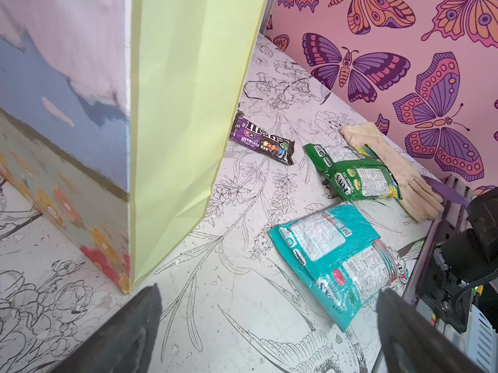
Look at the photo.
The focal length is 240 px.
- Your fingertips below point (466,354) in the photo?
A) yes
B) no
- B
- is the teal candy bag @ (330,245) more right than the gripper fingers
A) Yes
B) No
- A
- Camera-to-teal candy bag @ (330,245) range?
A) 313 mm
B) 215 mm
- A
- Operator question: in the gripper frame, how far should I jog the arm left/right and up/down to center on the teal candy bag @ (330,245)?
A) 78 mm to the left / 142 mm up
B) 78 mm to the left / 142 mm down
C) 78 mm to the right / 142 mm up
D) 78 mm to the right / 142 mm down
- D
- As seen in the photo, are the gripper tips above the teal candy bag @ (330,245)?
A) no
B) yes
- A
